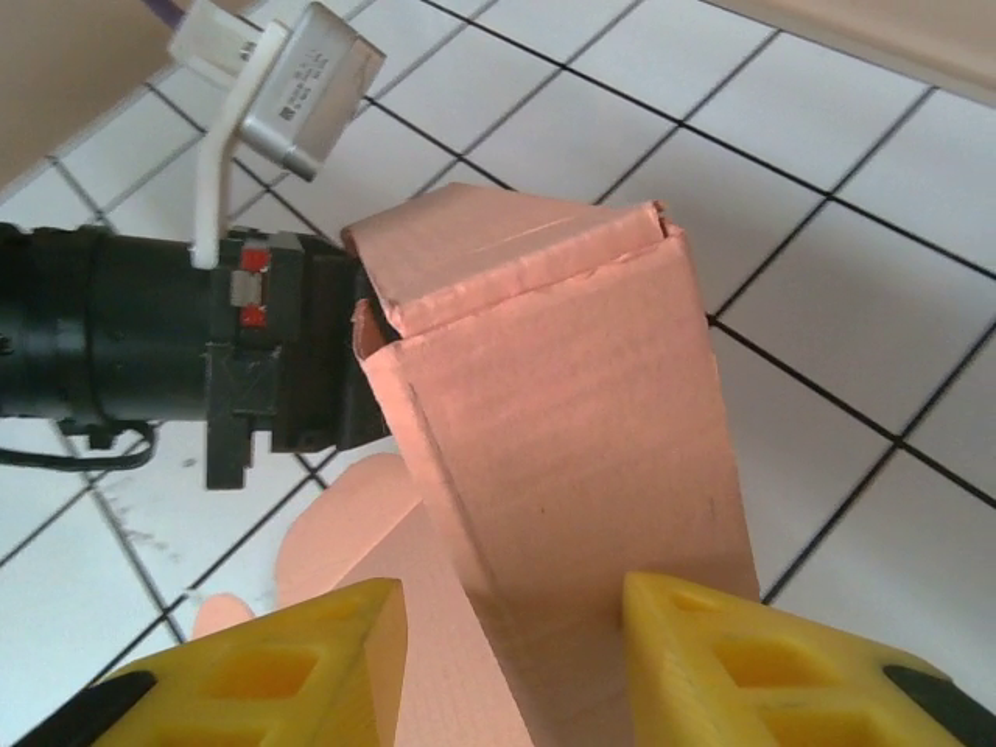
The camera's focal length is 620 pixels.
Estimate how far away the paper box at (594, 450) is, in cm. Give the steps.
Real span ≈ 4.4 cm
Endpoints: (424, 493), (724, 418)
Apparent span = √((724 - 424)² + (493 - 418)²) = 309 px
Depth = focal length · real span / apparent span = 620 · 4.4 / 309 = 8.8 cm
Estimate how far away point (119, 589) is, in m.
0.32
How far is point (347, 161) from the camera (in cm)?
42.8
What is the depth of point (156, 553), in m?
0.33
